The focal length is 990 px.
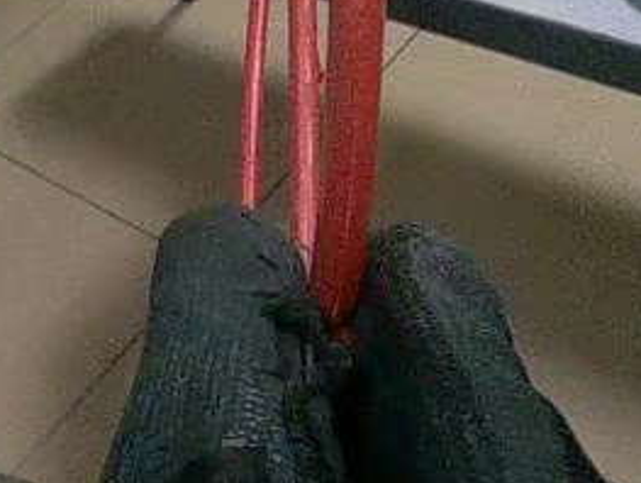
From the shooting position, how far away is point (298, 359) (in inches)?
2.78

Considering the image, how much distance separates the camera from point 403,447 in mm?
68

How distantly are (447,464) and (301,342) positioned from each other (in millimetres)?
14

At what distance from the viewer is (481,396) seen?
0.069 meters

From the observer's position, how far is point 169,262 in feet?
0.267

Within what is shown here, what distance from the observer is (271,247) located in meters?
0.082

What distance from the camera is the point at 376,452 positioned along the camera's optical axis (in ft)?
0.227

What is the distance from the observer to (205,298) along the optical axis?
7.4cm

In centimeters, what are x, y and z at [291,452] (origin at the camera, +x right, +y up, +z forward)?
(-0.2, -1.3, 6.3)

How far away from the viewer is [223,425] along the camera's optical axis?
0.063 m

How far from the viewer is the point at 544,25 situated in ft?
0.873

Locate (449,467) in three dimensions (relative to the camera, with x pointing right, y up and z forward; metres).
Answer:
(0.008, -0.014, 0.064)

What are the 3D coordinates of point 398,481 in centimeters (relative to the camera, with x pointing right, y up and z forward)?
(0.5, -1.6, 6.6)
